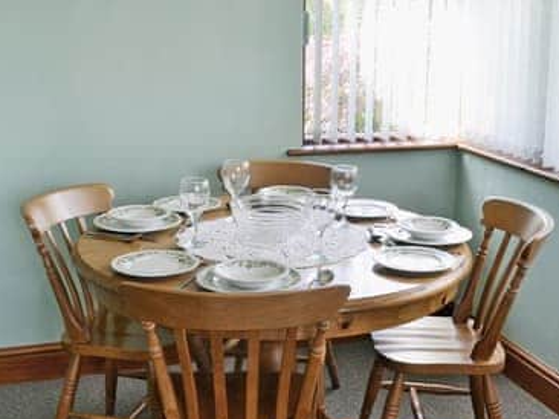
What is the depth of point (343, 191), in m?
2.648
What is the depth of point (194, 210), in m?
2.582
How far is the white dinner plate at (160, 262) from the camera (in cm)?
239.7
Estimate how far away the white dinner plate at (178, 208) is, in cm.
297.3
